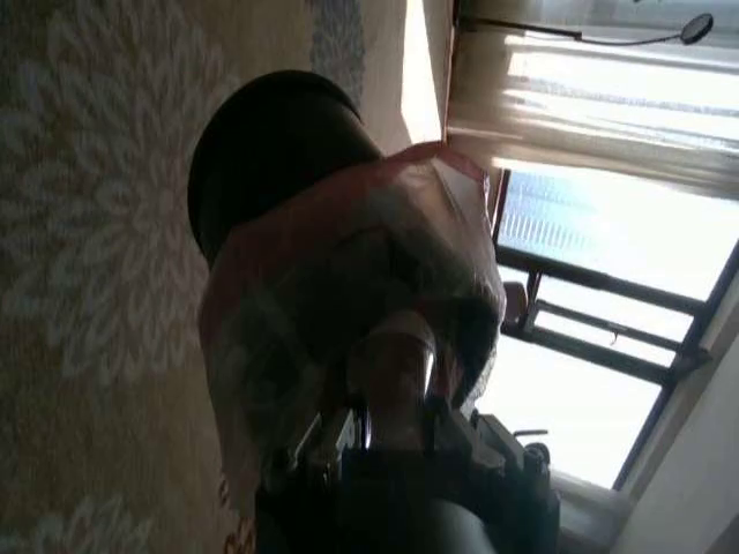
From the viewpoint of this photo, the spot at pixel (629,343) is 345.9 cm away.
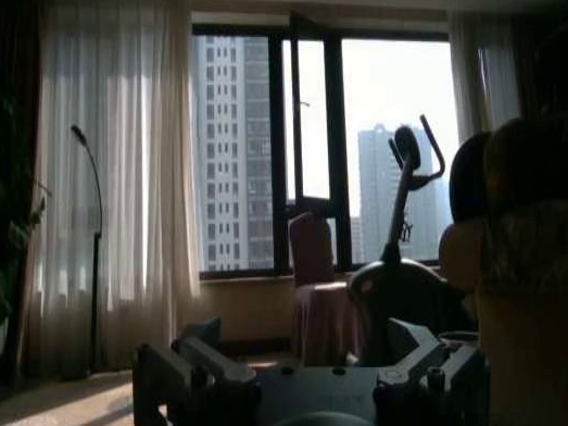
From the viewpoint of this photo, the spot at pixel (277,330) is 306.7 cm away.
